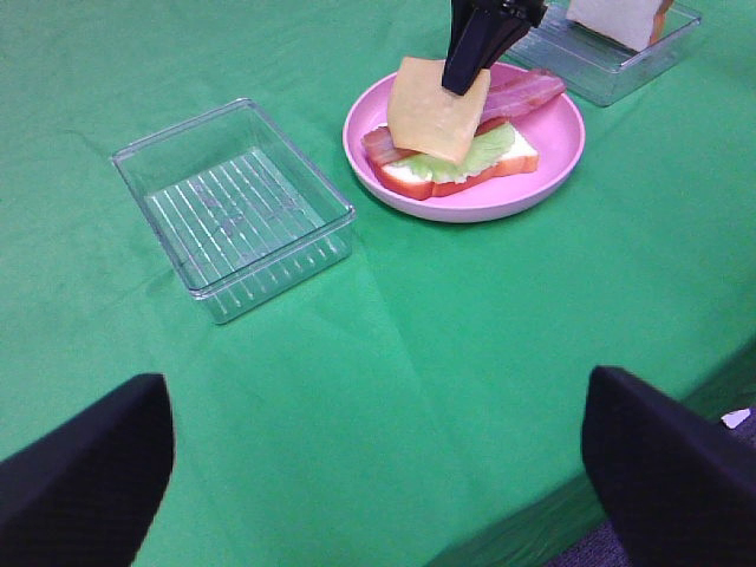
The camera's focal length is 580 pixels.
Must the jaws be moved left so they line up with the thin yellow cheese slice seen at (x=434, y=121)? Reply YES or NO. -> NO
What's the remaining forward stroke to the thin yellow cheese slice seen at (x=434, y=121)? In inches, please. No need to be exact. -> 15in in the pointing direction.
